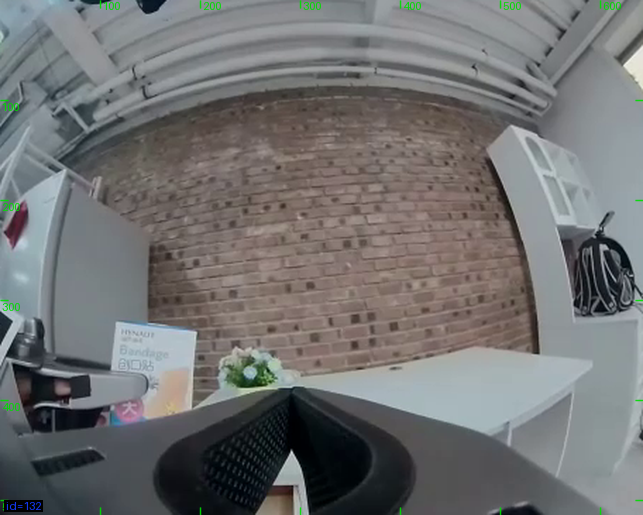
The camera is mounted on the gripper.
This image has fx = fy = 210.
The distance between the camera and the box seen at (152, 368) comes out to 15.6 cm.
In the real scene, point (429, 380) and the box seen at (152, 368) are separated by 76.9 cm, point to point.
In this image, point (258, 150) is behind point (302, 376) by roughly 27.1 cm.
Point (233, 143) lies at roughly 111.2 cm from the camera.
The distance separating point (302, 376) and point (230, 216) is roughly 82.5 cm.
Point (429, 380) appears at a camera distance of 61.8 cm.
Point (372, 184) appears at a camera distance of 110.5 cm.
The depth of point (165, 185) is 101.5 cm.
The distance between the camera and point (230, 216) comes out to 99.3 cm.
